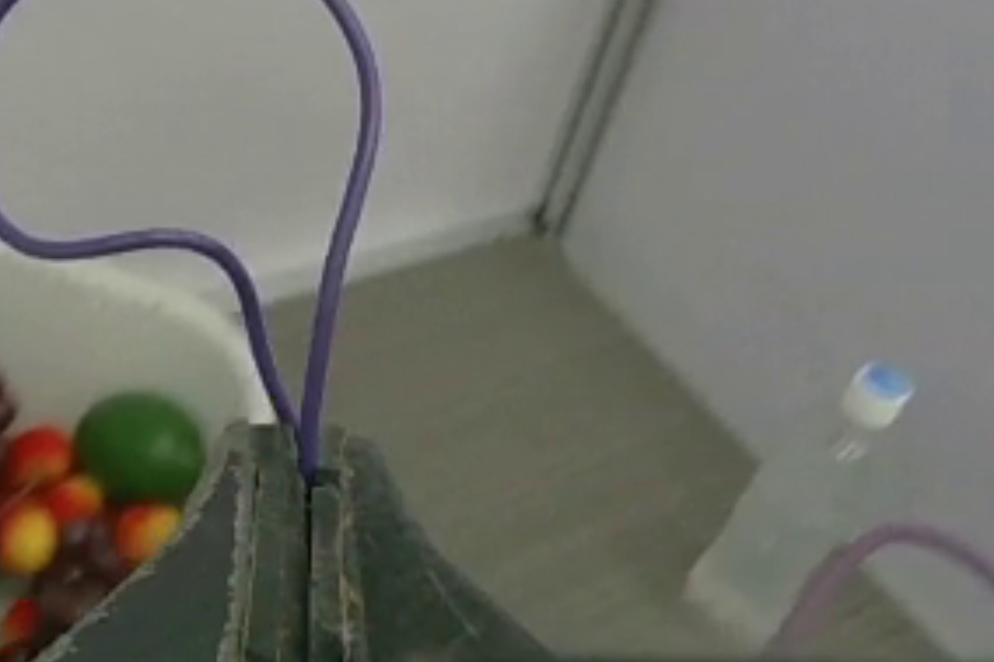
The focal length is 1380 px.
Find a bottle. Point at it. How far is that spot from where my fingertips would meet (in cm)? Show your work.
Where the fingertips would meet: pixel (304, 459), depth ≈ 14.9 cm
Bottle: pixel (834, 478), depth ≈ 78.4 cm
Forward = object depth - fingertip depth = 78.4 - 14.9 = 63.5 cm
Right of the fingertips ≈ 28.9 cm
Down from the fingertips ≈ 8.9 cm
Distance = √(forward² + right² + down²) = √(63.5² + 28.9² + 8.9²) = 70.3 cm
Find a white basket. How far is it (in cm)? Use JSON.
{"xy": [71, 334], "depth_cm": 80.8}
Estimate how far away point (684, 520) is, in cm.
94.0
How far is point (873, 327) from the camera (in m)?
0.955
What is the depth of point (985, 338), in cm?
88.4
